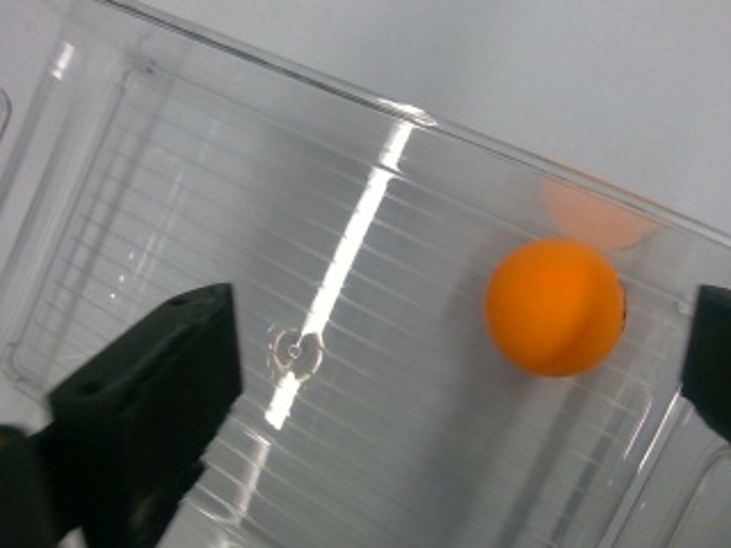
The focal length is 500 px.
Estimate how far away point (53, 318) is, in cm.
22.0
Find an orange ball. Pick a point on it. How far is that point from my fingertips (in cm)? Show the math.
Where the fingertips would meet: at (460, 307), depth ≈ 11.4 cm
Orange ball: at (556, 307), depth ≈ 13.1 cm
Ahead = object depth - fingertip depth = 13.1 - 11.4 = 1.7 cm
Right of the fingertips ≈ 2.7 cm
Down from the fingertips ≈ 0.1 cm
Total distance = √(ahead² + right² + down²) = √(1.7² + 2.7² + 0.1²) = 3.2 cm
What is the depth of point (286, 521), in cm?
19.2
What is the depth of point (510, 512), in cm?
17.3
